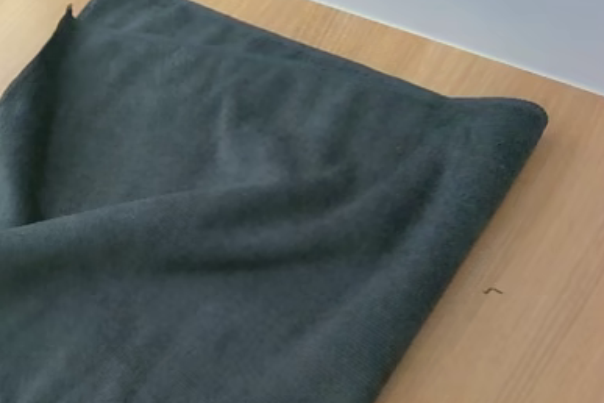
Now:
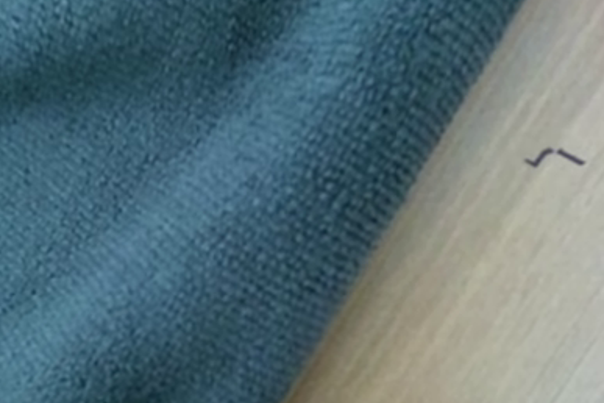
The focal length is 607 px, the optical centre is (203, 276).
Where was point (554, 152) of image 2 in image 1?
[493, 289]
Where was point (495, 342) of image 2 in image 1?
[477, 349]
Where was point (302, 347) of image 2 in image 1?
[410, 343]
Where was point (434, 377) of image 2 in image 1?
[456, 361]
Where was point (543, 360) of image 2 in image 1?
[494, 355]
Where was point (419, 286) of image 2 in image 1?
[449, 330]
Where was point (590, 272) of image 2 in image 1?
[507, 327]
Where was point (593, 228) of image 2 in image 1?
[507, 313]
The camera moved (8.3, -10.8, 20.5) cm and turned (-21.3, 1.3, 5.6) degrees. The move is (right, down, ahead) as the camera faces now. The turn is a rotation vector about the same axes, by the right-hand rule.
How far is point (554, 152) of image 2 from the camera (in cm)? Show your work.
Match in image 1: (493, 289)
Lens distortion: small
Corrected for the turn = (493, 289) rotated by (21.3, -1.3, -5.6) degrees = (485, 25)
Parallax in y = 25 − 152 = -127 px
Pixels from centre = 25 − 276 = -251 px
Depth = (focal length × move down − pixels from centre × move ahead) / parallax = (607 × (-10.8) − (-251) × 20.5) / (-127) = (-6555.6 − (-5145.5)) / (-127) = -1410.1 / (-127) = 11.1 cm
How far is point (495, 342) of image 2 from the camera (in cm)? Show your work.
Match in image 1: (477, 349)
Lens distortion: small
Corrected for the turn = (477, 349) rotated by (21.3, -1.3, -5.6) degrees = (464, 93)
Parallax in y = 93 − 342 = -249 px
Pixels from centre = 93 − 276 = -183 px
Depth = (focal length × move down − pixels from centre × move ahead) / parallax = (607 × (-10.8) − (-183) × 20.5) / (-249) = (-6555.6 − (-3751.5)) / (-249) = -2804.1 / (-249) = 11.3 cm
